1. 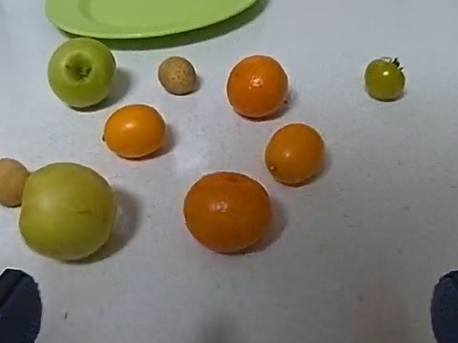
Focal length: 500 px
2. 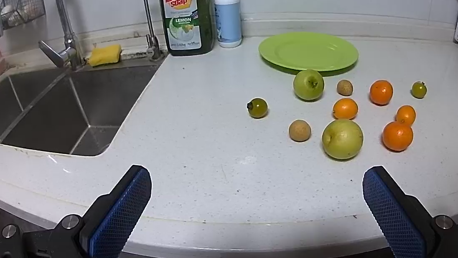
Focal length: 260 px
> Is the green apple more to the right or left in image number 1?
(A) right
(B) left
(B) left
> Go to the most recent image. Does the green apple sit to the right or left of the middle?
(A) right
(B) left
(A) right
